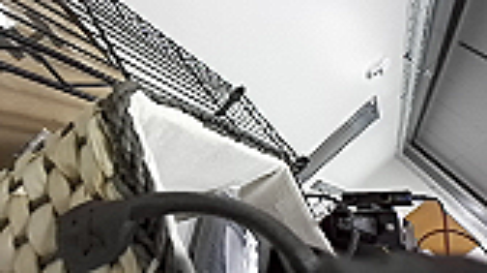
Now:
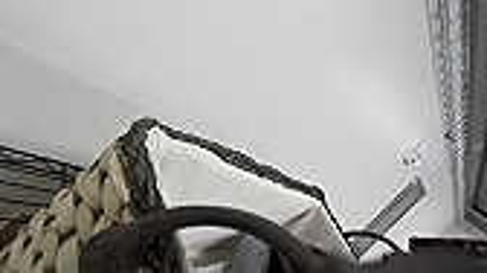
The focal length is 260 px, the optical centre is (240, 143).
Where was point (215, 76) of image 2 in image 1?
out of view
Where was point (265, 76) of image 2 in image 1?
out of view
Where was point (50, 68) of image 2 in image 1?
out of view
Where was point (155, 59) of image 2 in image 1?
out of view
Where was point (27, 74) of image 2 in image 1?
out of view
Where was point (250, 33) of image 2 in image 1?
out of view
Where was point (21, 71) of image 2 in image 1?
out of view
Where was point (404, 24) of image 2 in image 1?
out of view
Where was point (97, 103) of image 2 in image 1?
out of view
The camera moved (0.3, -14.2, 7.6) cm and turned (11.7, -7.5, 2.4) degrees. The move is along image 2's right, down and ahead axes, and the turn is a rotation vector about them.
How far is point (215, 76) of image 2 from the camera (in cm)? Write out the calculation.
Match in image 1: out of view, so can't triangulate
Depth ≈ 49.7 cm
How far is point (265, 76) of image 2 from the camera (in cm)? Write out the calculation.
Match in image 1: out of view, so can't triangulate
Depth ≈ 55.6 cm
